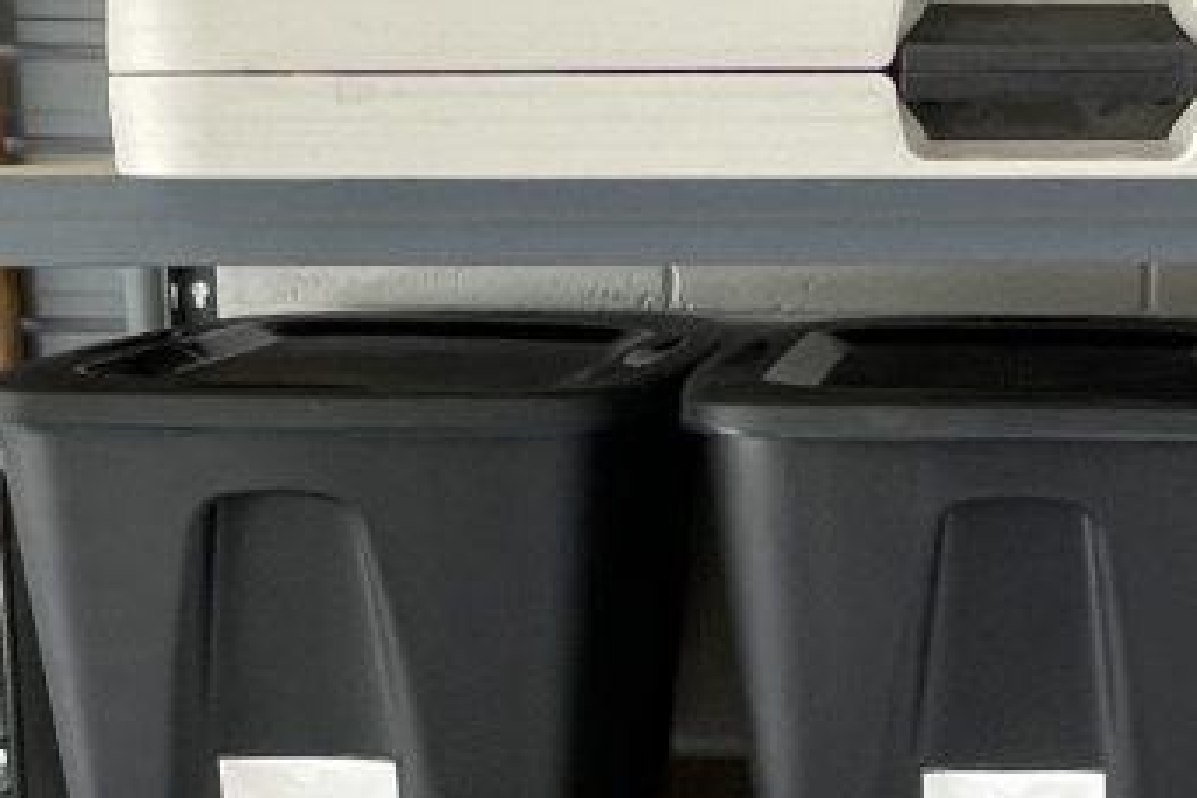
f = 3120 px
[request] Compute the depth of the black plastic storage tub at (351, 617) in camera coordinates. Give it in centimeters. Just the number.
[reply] 213
